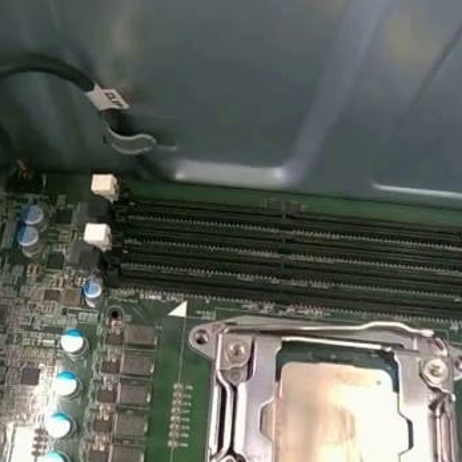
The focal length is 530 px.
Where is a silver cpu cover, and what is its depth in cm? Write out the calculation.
Pixel: (333, 422)
Opposite edges: (210, 431), (456, 441)
Size in pixels = sqrt((456 - 210)^2 + (441 - 431)^2) = 246 px
Physical size ≈ 8.2 cm
Distance = focal length * physical size / size in pixels = 530 * 8.2 / 246 = 17.7 cm
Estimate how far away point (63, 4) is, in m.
0.14
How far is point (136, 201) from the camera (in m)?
0.20
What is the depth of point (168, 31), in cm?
14.5
